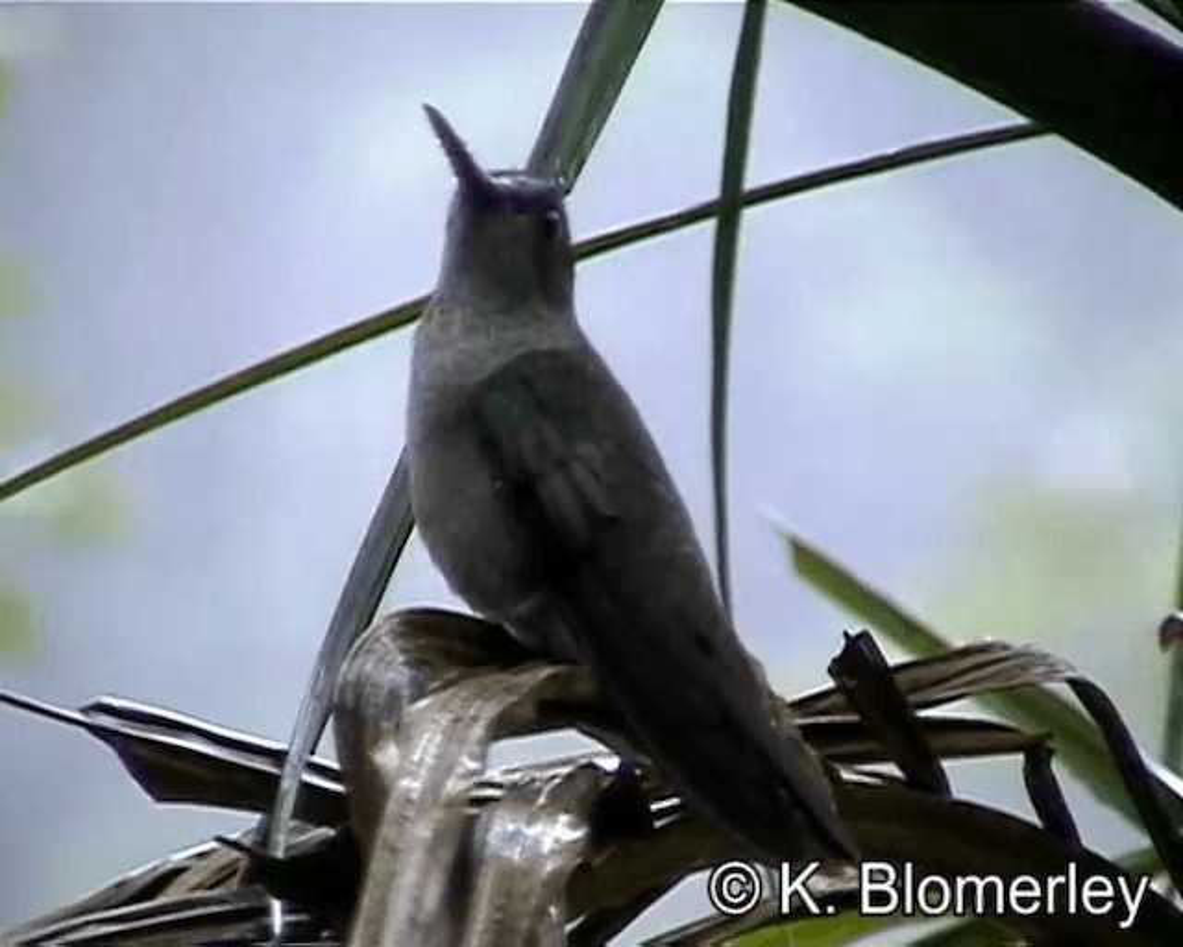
Of the spot at pixel (1146, 171) and the hummingbird at (585, 516), the one with the larger depth is the hummingbird at (585, 516).
From the camera's viewpoint, the closer of the spot at pixel (902, 729) and the spot at pixel (878, 616) is the spot at pixel (902, 729).
The distance from the camera to the spot at pixel (780, 746) is 315 millimeters.
